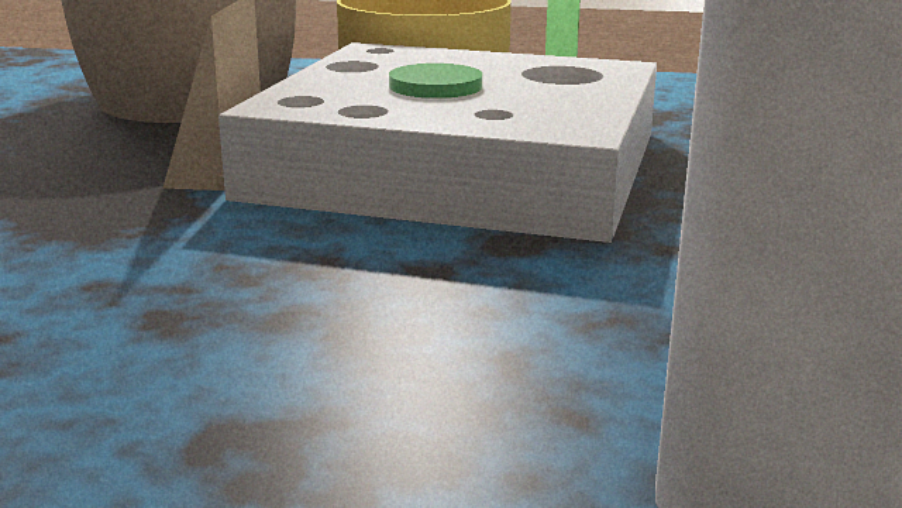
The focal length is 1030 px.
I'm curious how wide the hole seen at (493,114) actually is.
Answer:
0.7 inches
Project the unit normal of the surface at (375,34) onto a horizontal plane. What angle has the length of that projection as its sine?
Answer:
90°
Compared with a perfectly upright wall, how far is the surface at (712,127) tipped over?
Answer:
0°
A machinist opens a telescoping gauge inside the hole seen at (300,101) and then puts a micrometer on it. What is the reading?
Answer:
0.8 inches
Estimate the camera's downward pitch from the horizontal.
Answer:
23°
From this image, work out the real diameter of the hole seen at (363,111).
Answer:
0.9 inches
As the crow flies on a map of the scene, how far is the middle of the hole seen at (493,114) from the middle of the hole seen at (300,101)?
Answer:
3.5 inches
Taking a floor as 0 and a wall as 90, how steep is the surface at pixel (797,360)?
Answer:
90°
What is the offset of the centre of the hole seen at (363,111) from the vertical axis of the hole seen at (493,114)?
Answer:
2.3 inches
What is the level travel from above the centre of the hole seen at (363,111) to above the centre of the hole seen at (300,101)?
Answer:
1.3 inches
